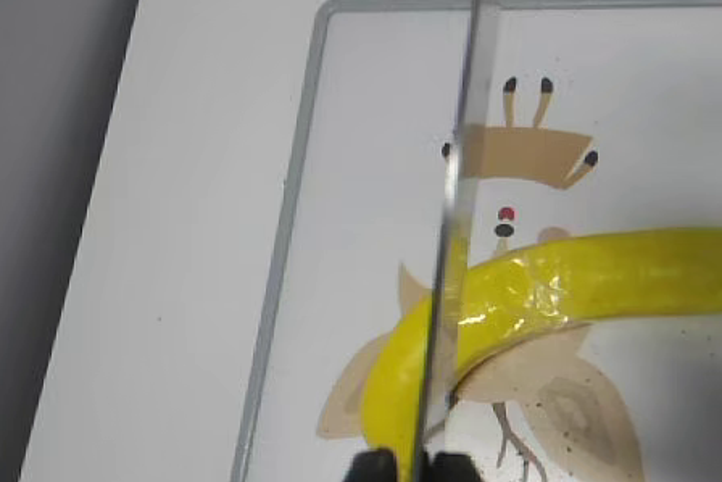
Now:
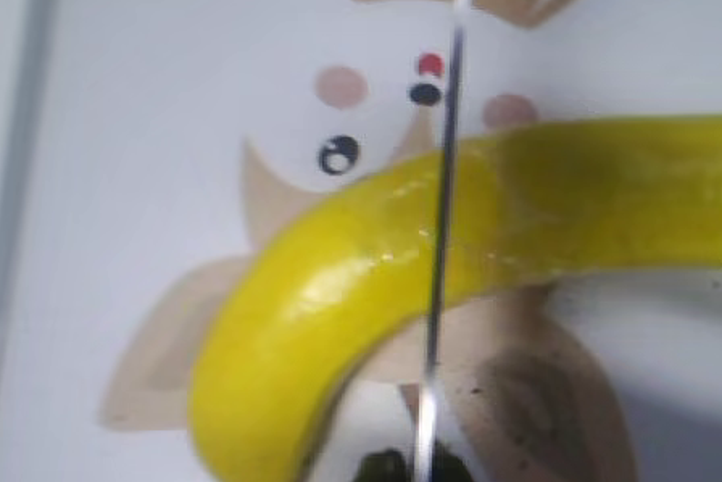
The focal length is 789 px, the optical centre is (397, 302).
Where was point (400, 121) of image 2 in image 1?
[490, 246]
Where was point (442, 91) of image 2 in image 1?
[514, 227]
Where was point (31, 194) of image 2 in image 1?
[283, 302]
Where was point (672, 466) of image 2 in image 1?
[662, 446]
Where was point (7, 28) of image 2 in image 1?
[271, 212]
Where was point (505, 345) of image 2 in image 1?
[556, 376]
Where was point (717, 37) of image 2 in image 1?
[670, 184]
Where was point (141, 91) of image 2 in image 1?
[342, 240]
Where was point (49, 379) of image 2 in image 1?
[292, 407]
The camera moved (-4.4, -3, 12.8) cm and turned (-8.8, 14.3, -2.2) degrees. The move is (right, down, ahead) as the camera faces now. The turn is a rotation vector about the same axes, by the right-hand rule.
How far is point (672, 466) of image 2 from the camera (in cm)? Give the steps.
Match in image 1: (662, 446)
Lens distortion: small
Without the rotation = (662, 446) rotated by (8.8, -14.3, 2.2) degrees = (450, 324)
Parallax in x = 450 − 672 = -222 px
Pixels from centre = 450 − 397 = 53 px
Depth = (focal length × move right − pixels from centre × move ahead) ÷ parallax = (789 × (-4.4) − 53 × 12.8) ÷ (-222) = (-3471.6 − 678.4) ÷ (-222) = -4150 ÷ (-222) = 18.7 cm
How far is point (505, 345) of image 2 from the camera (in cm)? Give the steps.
Match in image 1: (556, 376)
Lens distortion: small
Without the rotation = (556, 376) rotated by (8.8, -14.3, 2.2) degrees = (356, 256)
Parallax in x = 356 − 505 = -149 px
Pixels from centre = 356 − 397 = -41 px
Depth = (focal length × move right − pixels from centre × move ahead) ÷ parallax = (789 × (-4.4) − (-41) × 12.8) ÷ (-149) = (-3471.6 − (-524.8)) ÷ (-149) = -2946.8 ÷ (-149) = 19.8 cm
